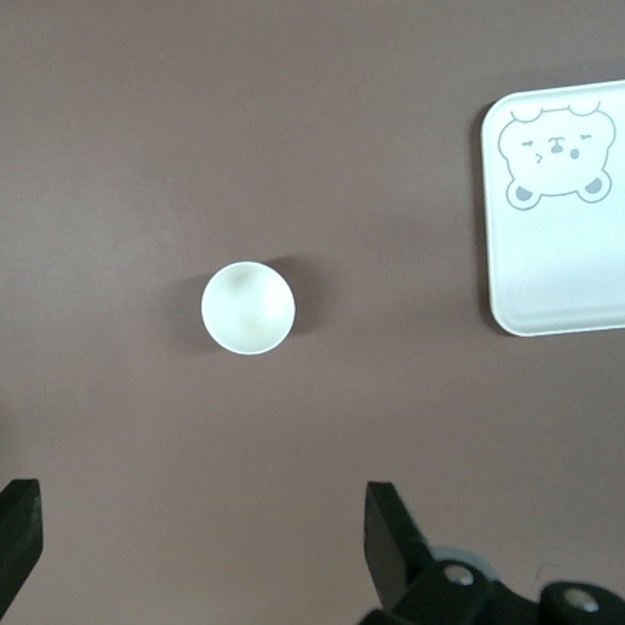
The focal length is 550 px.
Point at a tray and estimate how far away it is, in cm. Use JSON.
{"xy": [584, 162], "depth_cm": 49.7}
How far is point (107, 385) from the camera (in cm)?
56.0
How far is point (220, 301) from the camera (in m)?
0.475
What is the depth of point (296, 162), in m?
0.520
